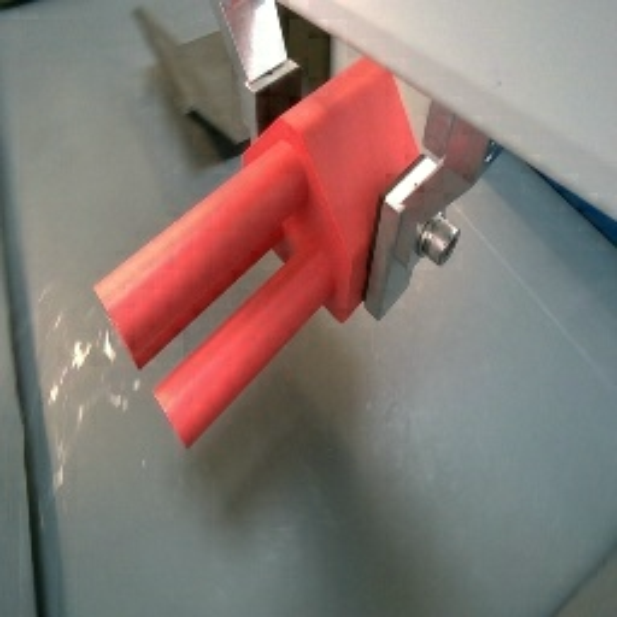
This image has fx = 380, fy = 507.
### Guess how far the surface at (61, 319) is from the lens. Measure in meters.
Looks like 0.205 meters.

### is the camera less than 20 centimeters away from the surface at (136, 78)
no

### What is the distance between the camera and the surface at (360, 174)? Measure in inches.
I'd say 4.8 inches.

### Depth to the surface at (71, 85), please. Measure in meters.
Looks like 0.308 meters.

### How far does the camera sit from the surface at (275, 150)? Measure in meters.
Its depth is about 0.118 meters.

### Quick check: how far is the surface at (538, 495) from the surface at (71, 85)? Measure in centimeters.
About 38.2 centimeters apart.

